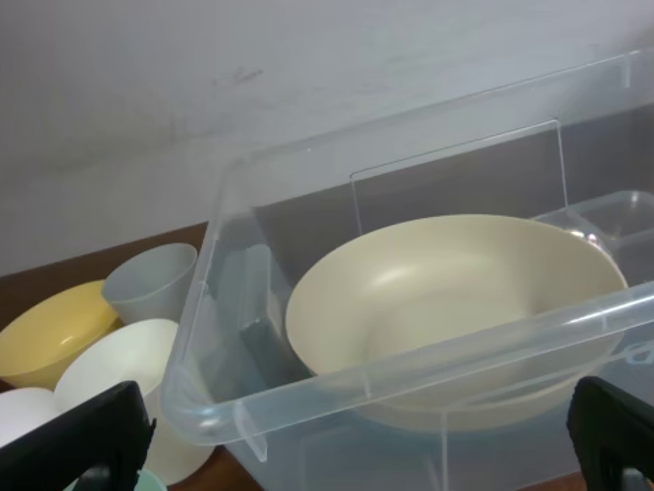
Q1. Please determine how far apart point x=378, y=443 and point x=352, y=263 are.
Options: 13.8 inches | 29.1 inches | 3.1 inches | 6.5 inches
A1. 6.5 inches

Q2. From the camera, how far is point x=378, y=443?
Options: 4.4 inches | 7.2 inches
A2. 7.2 inches

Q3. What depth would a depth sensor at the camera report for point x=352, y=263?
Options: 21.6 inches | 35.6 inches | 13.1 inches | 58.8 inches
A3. 13.1 inches

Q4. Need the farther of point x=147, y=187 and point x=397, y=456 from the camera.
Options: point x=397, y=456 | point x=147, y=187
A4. point x=147, y=187

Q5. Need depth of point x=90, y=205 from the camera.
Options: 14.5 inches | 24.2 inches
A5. 24.2 inches

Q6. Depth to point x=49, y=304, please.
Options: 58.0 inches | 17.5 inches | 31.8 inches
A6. 17.5 inches

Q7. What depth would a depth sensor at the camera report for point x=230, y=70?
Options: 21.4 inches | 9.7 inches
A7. 21.4 inches

